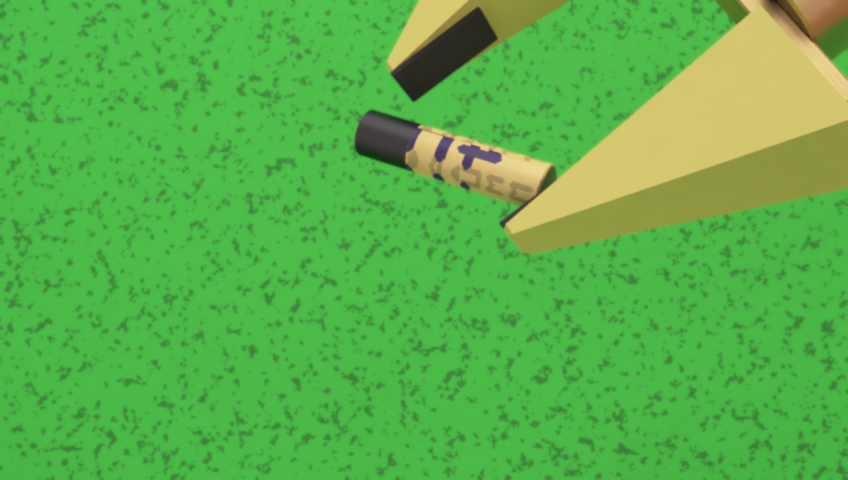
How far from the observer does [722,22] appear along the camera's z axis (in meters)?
0.515

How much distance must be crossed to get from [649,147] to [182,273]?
0.866 feet

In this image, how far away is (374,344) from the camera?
500mm

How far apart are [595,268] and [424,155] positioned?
8.46 inches

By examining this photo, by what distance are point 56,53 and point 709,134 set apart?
12.24 inches

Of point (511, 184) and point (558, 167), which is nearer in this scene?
point (511, 184)

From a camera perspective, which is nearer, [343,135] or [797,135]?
[797,135]

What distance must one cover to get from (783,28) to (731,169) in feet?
0.104

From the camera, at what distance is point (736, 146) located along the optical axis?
26.8cm

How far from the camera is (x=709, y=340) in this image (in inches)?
19.70

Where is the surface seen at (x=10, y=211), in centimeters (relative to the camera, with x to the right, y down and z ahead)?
(-14.9, -1.0, 50.6)

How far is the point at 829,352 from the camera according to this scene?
1.640ft

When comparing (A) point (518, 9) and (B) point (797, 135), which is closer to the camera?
(B) point (797, 135)

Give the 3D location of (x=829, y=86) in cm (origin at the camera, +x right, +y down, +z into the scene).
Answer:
(7.5, -2.9, 26.2)

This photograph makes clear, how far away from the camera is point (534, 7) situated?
0.316 meters

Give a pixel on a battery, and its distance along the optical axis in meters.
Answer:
(452,158), 0.297 meters

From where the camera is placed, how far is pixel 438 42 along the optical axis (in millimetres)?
303

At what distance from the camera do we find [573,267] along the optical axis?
50.4 centimetres
